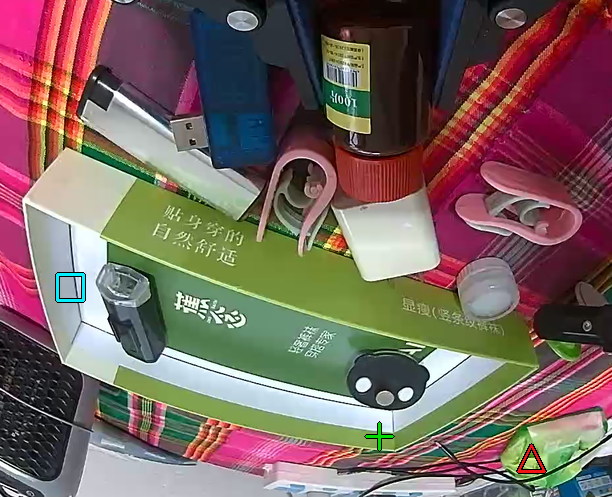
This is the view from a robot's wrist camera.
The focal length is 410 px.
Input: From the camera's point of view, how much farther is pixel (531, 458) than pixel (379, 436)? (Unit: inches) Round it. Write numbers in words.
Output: Two inches.
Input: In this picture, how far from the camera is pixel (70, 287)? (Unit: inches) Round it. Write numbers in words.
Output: Eight inches.
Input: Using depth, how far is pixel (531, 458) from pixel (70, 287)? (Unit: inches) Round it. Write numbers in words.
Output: Seventeen inches.
